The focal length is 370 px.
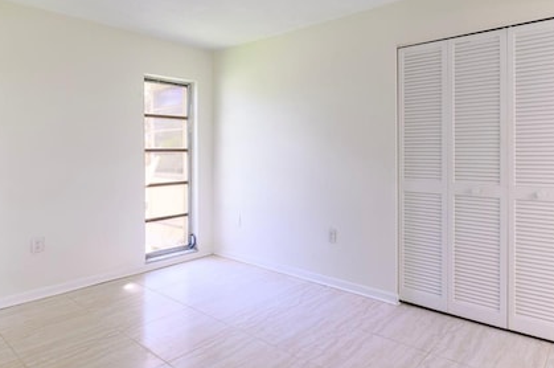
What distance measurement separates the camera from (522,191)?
249 centimetres

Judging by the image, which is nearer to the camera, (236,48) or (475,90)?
(475,90)

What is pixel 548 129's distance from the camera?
7.73 ft

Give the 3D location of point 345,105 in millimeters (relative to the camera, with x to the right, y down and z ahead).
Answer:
(617, -715, 3289)

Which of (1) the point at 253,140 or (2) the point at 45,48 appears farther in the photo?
(1) the point at 253,140

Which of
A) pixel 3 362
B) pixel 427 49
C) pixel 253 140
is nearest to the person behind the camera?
pixel 3 362

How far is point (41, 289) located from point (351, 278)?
266cm

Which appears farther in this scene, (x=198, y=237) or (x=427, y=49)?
(x=198, y=237)

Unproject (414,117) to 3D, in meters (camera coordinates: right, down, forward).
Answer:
(1.09, -0.54, 2.92)

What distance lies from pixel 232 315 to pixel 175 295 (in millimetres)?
660

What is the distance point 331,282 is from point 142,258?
1938 millimetres

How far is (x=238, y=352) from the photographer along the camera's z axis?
241 cm

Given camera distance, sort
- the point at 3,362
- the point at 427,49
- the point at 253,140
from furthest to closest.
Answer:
the point at 253,140
the point at 427,49
the point at 3,362

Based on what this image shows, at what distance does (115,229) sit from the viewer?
370cm

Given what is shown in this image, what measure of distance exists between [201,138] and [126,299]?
1950 millimetres

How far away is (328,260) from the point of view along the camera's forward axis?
3545 mm

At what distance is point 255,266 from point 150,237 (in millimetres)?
1197

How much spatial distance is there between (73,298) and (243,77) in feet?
8.81

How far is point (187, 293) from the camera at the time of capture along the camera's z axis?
338cm

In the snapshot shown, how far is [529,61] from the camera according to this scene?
7.81 feet

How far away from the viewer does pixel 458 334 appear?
8.58ft

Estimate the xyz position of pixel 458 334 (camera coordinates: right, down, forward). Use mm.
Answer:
(1226, 1003, 2614)

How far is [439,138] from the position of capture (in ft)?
9.19
